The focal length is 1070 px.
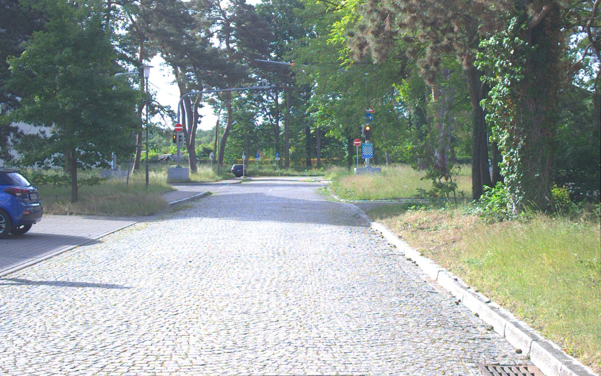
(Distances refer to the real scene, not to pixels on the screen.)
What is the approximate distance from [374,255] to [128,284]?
17.7 ft

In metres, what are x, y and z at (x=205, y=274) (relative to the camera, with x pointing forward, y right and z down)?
(14.39, -1.25, 1.20)

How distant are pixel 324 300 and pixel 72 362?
4.00 metres

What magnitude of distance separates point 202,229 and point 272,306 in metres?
12.3

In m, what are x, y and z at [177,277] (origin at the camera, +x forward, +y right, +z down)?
(14.01, -1.58, 1.21)

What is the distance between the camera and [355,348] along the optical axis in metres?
8.82

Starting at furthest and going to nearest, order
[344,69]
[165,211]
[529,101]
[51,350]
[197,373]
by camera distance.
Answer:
[165,211], [344,69], [529,101], [51,350], [197,373]

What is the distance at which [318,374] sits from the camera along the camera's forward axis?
769 cm

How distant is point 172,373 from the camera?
7.70 m

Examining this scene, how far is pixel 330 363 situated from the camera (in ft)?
27.1

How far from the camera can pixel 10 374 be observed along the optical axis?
7.71 meters

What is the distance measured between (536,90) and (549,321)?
1039cm

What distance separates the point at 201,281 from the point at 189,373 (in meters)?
5.76

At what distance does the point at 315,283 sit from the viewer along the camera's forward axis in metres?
13.3

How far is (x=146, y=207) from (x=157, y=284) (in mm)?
18855

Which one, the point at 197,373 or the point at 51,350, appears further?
the point at 51,350

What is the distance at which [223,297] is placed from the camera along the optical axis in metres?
11.8

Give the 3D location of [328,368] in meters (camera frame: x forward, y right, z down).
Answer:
(8.04, 0.23, 1.37)

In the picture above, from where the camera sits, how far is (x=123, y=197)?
3670 centimetres

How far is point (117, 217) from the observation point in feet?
98.9

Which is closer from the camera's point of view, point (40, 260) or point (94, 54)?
point (40, 260)

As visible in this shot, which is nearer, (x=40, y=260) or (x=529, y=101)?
(x=40, y=260)

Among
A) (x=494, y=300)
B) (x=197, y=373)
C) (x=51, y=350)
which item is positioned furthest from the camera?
(x=494, y=300)
